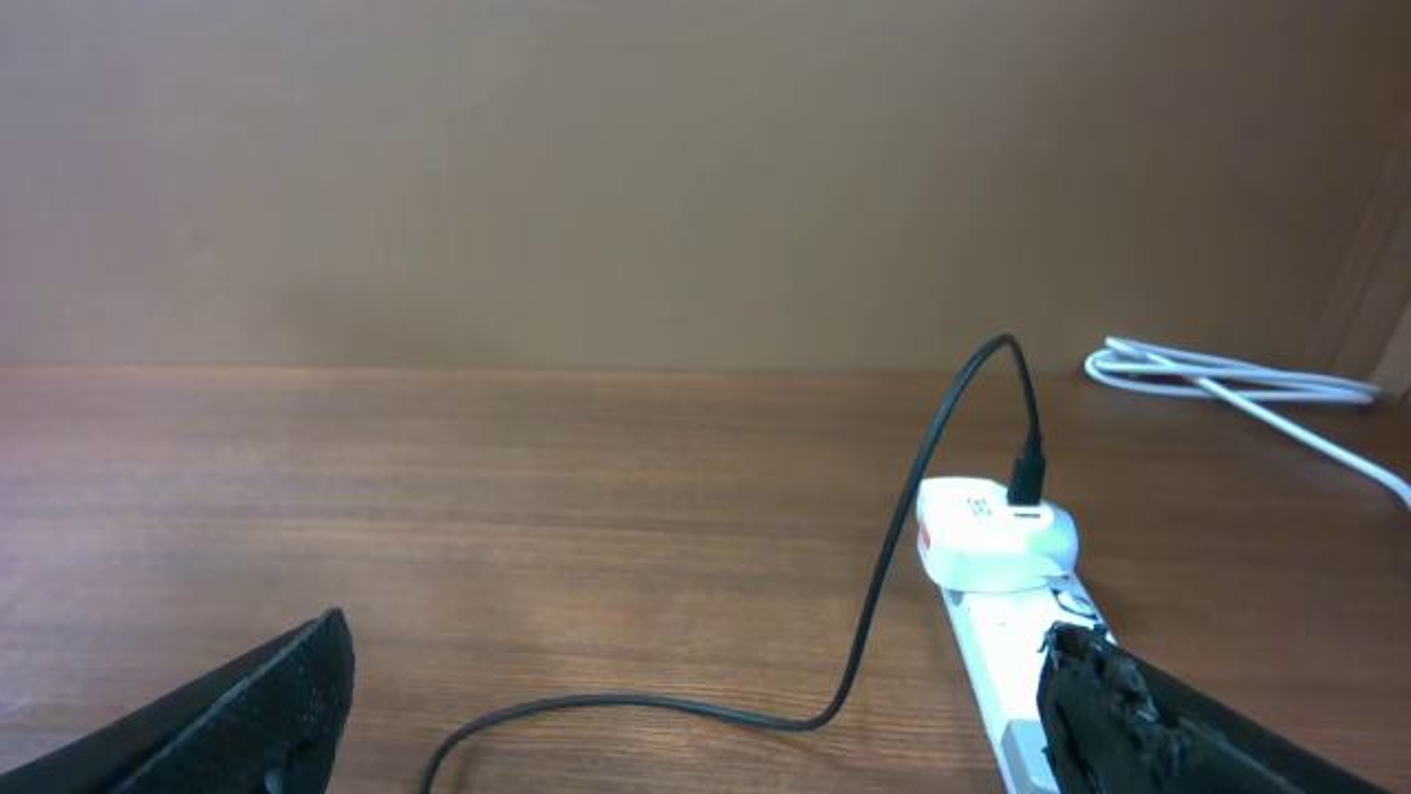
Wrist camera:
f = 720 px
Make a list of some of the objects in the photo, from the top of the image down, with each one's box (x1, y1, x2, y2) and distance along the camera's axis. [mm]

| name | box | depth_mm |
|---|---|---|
| white cable | [1085, 337, 1411, 507] | 601 |
| white power strip | [917, 479, 1105, 794] | 330 |

